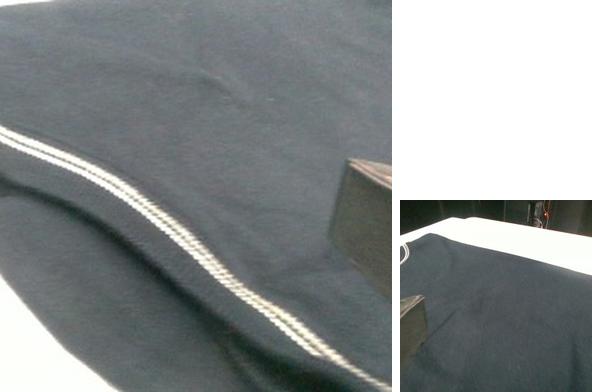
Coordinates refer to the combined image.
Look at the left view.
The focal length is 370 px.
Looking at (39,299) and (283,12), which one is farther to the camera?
(283,12)

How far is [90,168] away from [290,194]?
10.1 cm

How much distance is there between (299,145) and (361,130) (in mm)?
54

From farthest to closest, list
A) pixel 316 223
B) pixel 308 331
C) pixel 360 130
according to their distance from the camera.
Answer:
pixel 360 130, pixel 316 223, pixel 308 331

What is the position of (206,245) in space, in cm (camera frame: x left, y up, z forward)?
(-0.4, -2.0, 15.4)

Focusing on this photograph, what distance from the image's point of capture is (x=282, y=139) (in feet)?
0.72

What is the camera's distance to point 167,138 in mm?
191

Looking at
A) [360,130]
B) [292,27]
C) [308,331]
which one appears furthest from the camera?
[292,27]

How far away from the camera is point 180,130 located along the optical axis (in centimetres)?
19.8

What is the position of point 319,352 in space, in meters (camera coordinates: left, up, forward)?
(-0.039, -0.051, 0.128)

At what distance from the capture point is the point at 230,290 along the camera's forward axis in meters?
0.13

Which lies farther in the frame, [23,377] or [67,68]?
[67,68]

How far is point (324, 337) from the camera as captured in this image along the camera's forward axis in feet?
0.47

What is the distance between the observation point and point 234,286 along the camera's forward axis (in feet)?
0.45

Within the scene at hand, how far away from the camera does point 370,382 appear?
0.439ft

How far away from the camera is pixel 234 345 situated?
0.12 metres

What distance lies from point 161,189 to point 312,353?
0.279 ft

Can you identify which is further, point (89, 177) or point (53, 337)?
point (89, 177)

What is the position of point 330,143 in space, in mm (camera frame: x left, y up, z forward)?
(-76, 31, 230)

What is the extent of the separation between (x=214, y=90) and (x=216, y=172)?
6.7cm

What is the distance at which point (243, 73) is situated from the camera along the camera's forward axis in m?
0.25

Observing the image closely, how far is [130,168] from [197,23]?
153 mm
